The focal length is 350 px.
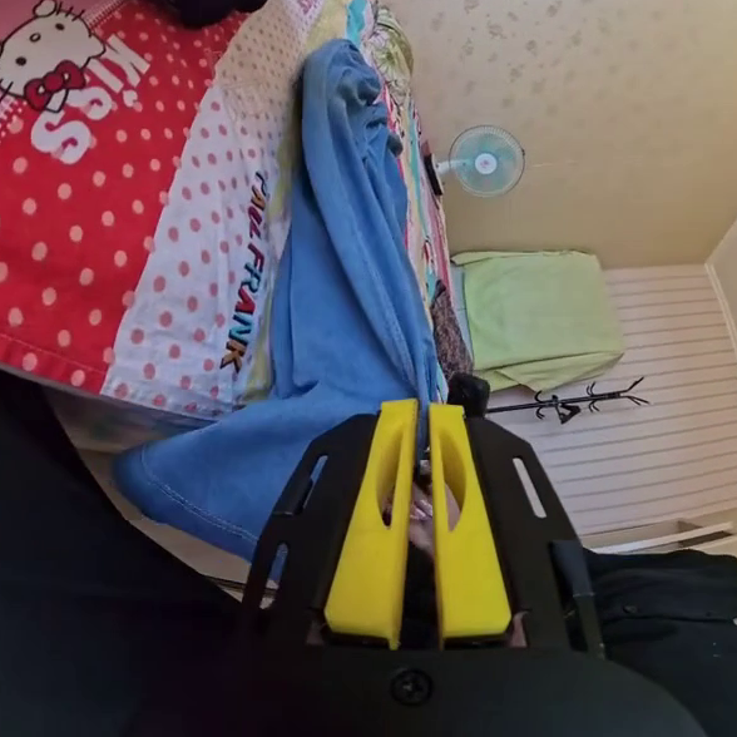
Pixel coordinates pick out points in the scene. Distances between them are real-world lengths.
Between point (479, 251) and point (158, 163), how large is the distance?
8.741 ft

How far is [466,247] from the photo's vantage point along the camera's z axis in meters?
2.518

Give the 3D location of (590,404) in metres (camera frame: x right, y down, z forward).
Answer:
(1.662, 0.238, 2.297)

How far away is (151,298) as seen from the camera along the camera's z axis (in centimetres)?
19.3

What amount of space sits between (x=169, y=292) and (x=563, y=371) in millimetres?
2591

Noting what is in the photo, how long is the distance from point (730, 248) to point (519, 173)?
2209 millimetres

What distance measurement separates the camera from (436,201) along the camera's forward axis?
1.671 meters

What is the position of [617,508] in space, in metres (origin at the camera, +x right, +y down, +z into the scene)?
(1.858, 1.028, 2.080)

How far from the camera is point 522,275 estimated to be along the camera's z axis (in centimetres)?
243.4

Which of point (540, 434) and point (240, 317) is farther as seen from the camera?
point (540, 434)

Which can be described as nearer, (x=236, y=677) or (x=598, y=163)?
(x=236, y=677)

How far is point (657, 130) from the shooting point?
1336 millimetres

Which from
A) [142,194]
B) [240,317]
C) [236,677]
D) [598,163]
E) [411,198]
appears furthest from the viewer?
[598,163]

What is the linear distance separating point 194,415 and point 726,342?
363.8 centimetres

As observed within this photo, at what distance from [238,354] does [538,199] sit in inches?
94.54

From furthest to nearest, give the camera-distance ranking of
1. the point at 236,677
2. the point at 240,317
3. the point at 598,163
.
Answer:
the point at 598,163, the point at 240,317, the point at 236,677

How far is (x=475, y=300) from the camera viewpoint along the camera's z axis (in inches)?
97.71

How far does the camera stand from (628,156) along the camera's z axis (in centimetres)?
156.3

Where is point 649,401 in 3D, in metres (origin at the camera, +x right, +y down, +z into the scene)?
(2.187, 0.206, 2.186)

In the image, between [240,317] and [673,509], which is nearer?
[240,317]

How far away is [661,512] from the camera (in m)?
1.930

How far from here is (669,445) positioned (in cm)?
203.4

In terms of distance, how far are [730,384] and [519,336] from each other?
6.478 feet
